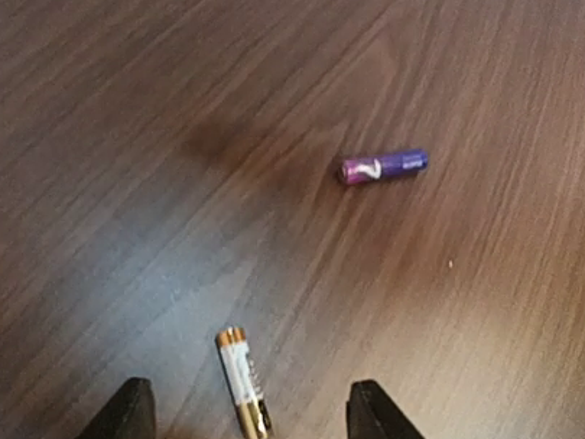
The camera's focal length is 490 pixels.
Query: When a scanner sweeps this picture from top to bottom, does it reach the gold-brown battery @ <244, 389> earlier than the blue-purple battery @ <360, 169>?
Result: no
Query: To widen the gap between the blue-purple battery @ <360, 169> and the gold-brown battery @ <244, 389> by nudging only the gold-brown battery @ <244, 389>, which side of the gold-brown battery @ <244, 389> do you touch, left or right, in the camera's view?
Result: right
Query: If the arm is centered on the blue-purple battery @ <360, 169> and needs to be centered on the gold-brown battery @ <244, 389>, does it move right or left in the camera view?
Result: left
